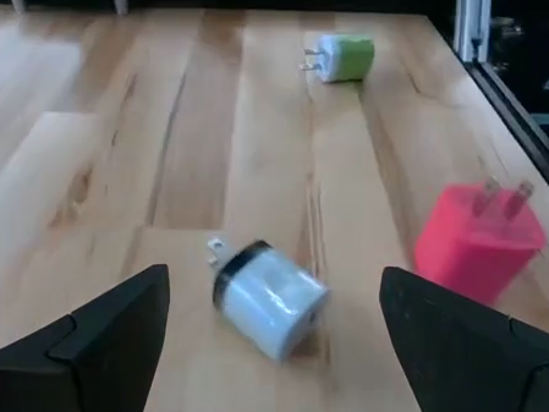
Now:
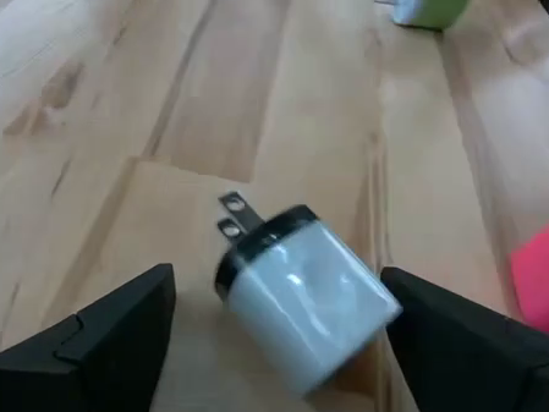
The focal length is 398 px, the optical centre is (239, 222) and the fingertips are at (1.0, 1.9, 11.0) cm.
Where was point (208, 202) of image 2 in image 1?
[196, 248]
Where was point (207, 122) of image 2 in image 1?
[186, 190]
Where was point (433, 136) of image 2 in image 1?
[355, 167]
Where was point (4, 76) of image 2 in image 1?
[40, 186]
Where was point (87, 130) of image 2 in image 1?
[103, 213]
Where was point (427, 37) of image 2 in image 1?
[349, 87]
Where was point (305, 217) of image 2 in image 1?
[262, 247]
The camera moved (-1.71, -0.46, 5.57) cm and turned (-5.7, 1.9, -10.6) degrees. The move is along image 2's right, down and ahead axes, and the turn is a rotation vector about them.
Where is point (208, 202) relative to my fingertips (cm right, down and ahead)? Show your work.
In image 1: (196, 248)
Lens distortion: small
Without the rotation = (196, 248) rotated by (5.7, -1.9, 10.6) degrees = (182, 199)
Shift in x = 182 − 208 = -26 px
Pixels from centre = 182 − 239 = -57 px
Depth = (focal length × move right − pixels from centre × move ahead) ÷ shift = (398 × (-1.71) − (-57) × 5.57) ÷ (-26) = (-680.58 − (-317.49)) ÷ (-26) = -363.09 ÷ (-26) = 14.0 cm
Right of the camera = (x − centre x) × depth ÷ focal length = (208 − 239) × 14.0 ÷ 398 = -1.1 cm
Down from the camera = (y − centre y) × depth ÷ focal length = (202 − 222) × 14.0 ÷ 398 = -0.7 cm
Offset = (right, down, depth) − fingertips = (-1.1, -0.7, 14.0) − (1.0, 1.9, 11.0) = (-2.1, -2.6, 3.0) cm
Between the fingers? no
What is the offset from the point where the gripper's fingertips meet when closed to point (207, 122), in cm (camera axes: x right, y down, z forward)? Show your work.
In image 1: (186, 190)
Lens distortion: small
Without the rotation = (186, 190) rotated by (5.7, -1.9, 10.6) degrees = (182, 139)
Shift in x = 182 − 207 = -25 px
Pixels from centre = 182 − 239 = -57 px
Depth = (focal length × move right − pixels from centre × move ahead) ÷ shift = (398 × (-1.71) − (-57) × 5.57) ÷ (-25) = (-680.58 − (-317.49)) ÷ (-25) = -363.09 ÷ (-25) = 14.5 cm
Right of the camera = (x − centre x) × depth ÷ focal length = (207 − 239) × 14.5 ÷ 398 = -1.2 cm
Down from the camera = (y − centre y) × depth ÷ focal length = (122 − 222) × 14.5 ÷ 398 = -3.6 cm
Offset = (right, down, depth) − fingertips = (-1.2, -3.6, 14.5) − (1.0, 1.9, 11.0) = (-2.2, -5.5, 3.5) cm
Between the fingers? no
